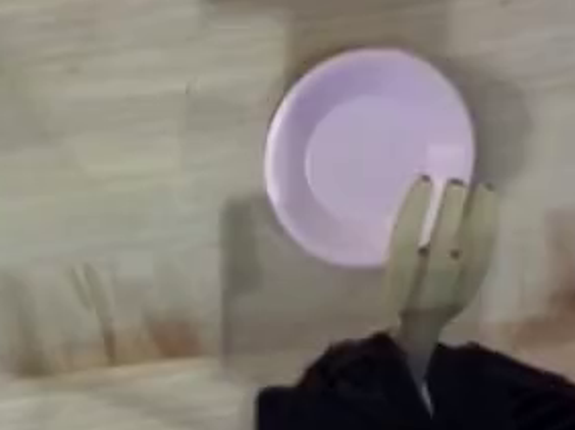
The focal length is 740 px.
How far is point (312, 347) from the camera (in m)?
0.312
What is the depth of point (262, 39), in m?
0.272
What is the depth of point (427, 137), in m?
0.280
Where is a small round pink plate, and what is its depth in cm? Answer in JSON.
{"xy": [370, 127], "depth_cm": 27.9}
